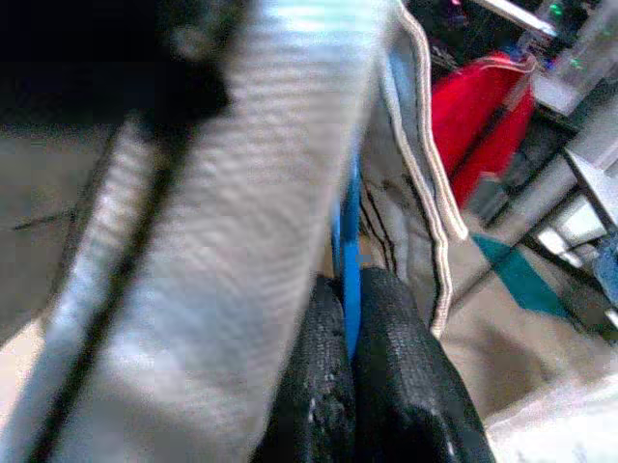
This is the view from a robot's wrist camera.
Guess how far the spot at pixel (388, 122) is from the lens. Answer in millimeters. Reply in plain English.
From where the picture was taken, the spot at pixel (388, 122) is about 92 mm away.

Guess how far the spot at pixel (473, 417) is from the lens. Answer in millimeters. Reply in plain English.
From where the picture was taken, the spot at pixel (473, 417) is about 58 mm away.

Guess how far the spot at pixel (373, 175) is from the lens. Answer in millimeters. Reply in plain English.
From where the picture was taken, the spot at pixel (373, 175) is about 102 mm away.

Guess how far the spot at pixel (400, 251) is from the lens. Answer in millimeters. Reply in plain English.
From where the picture was taken, the spot at pixel (400, 251) is about 107 mm away.

